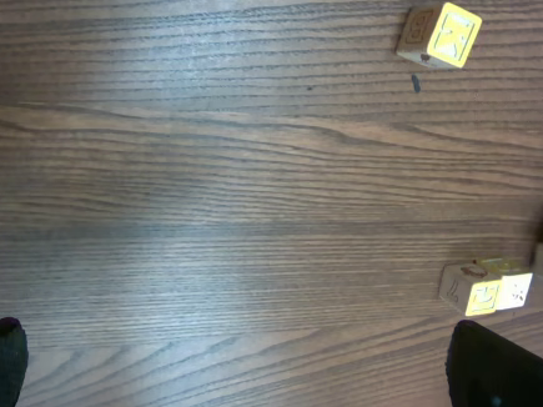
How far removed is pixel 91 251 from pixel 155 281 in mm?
47

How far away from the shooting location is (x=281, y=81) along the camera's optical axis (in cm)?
25.2

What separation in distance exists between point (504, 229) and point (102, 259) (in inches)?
12.73

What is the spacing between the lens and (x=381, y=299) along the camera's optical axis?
0.340 m

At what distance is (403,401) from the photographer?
393 mm

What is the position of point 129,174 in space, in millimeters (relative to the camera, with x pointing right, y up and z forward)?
(-86, 18, 237)

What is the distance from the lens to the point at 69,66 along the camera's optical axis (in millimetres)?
208

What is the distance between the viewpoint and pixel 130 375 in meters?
0.283

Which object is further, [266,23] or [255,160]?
[255,160]

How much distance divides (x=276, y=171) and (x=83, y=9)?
14.7 cm

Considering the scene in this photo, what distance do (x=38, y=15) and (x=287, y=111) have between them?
0.492 feet

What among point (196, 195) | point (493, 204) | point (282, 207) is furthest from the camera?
point (493, 204)

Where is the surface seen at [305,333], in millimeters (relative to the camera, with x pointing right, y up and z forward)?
(26, -103, 325)

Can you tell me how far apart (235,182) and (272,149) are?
3.3 cm

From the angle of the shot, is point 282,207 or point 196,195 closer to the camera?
point 196,195

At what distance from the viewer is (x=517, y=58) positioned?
12.10 inches

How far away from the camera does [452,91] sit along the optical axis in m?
0.298

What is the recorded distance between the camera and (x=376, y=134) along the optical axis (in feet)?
0.944

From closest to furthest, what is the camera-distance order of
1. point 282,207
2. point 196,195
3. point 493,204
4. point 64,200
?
point 64,200, point 196,195, point 282,207, point 493,204

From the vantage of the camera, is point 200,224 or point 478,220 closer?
point 200,224

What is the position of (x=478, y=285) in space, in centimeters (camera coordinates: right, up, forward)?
(15.8, -6.3, 32.7)

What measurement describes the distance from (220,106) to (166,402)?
0.732 feet

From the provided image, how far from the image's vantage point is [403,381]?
38.4cm
